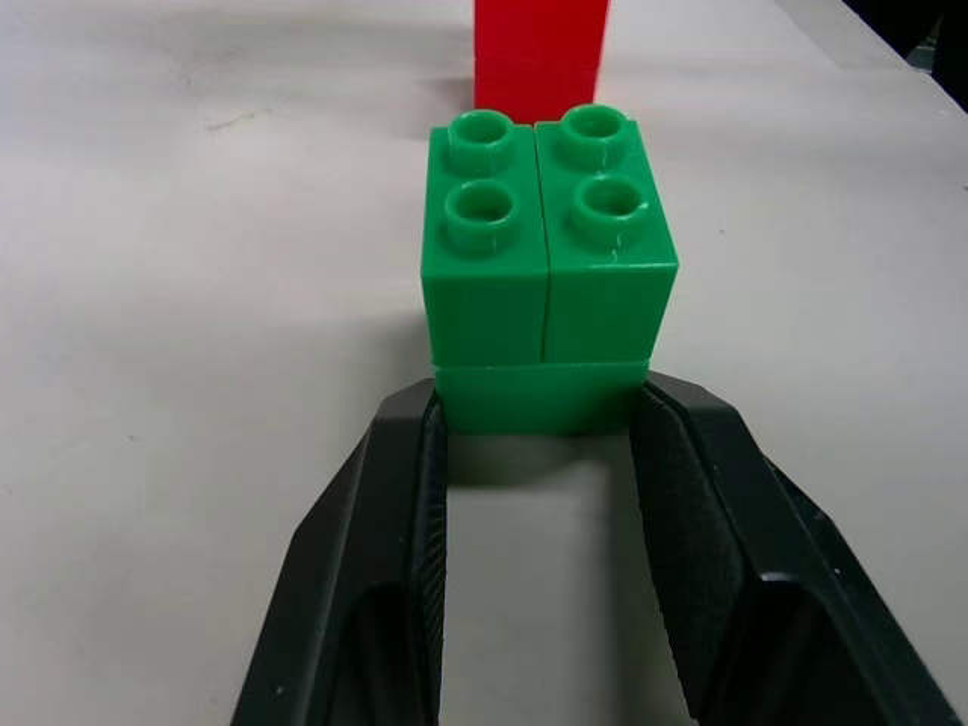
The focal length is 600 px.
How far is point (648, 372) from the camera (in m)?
0.098
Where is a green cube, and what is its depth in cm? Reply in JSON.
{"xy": [548, 257], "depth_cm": 7.7}
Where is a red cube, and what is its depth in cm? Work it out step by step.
Location: (539, 53)
Edge pixels: (474, 62), (599, 62)
Apparent span = 599 - 474 = 125 px
True span ≈ 2.9 cm
Distance = focal length × true span / apparent span = 600 × 2.9 / 125 = 13.9 cm
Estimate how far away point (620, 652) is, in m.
0.075
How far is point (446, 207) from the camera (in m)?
0.079
